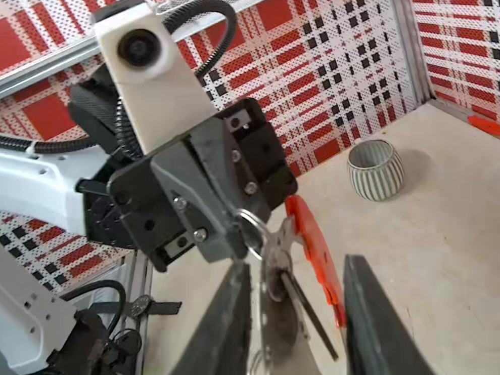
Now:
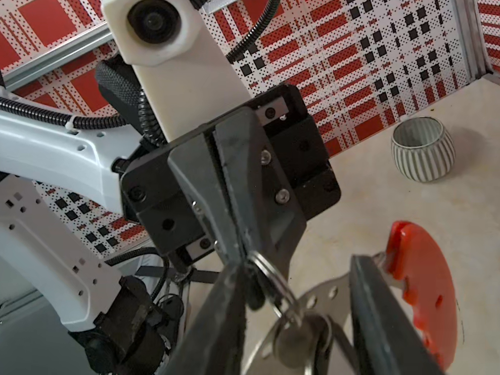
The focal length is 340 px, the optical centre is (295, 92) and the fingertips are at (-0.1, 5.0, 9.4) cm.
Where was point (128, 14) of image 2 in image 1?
[119, 42]
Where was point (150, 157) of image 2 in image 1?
[134, 165]
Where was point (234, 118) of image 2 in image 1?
[207, 126]
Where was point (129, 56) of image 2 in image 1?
[118, 76]
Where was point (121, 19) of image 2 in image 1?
[113, 46]
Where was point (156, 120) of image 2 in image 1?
[135, 135]
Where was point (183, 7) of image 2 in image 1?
[164, 37]
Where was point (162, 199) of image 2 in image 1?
[144, 202]
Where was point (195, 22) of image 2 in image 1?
[173, 49]
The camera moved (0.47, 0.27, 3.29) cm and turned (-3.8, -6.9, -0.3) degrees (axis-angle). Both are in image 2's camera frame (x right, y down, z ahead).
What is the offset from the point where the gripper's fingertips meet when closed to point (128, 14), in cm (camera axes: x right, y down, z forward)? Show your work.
Same point in image 1: (119, 42)
Lens distortion: small
With the camera's turn undone = (119, 42) rotated by (3.8, 6.9, 0.3) degrees = (167, 21)
Parallax in x = 167 - 128 = 39 px
Pixels from centre = 167 - 295 = -128 px
Depth = (focal length * move right - pixels from centre * move ahead) / parallax = (340 * 0.47 - (-128) * 3.29) / 39 = (159.8 - (-421.12)) / 39 = 580.92 / 39 = 14.9 cm
Right of the camera: about -7.3 cm
Down from the camera: about -3.2 cm
Offset = (right, down, depth) - fingertips = (-7.3, -3.2, 14.9) - (-0.1, 5.0, 9.4) = (-7.2, -8.2, 5.5) cm
Between the fingers? no
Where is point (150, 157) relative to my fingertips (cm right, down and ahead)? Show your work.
Same point in image 1: (134, 165)
Lens distortion: small
With the camera's turn undone = (134, 165) rotated by (3.8, 6.9, 0.3) degrees = (183, 138)
Parallax in x = 183 - 150 = 33 px
Pixels from centre = 183 - 295 = -112 px
Depth = (focal length * move right - pixels from centre * move ahead) / parallax = (340 * 0.47 - (-112) * 3.29) / 33 = (159.8 - (-368.48)) / 33 = 528.28 / 33 = 16.0 cm
Right of the camera: about -6.8 cm
Down from the camera: about 2.9 cm
Offset = (right, down, depth) - fingertips = (-6.8, 2.9, 16.0) - (-0.1, 5.0, 9.4) = (-6.7, -2.1, 6.6) cm
Between the fingers? no
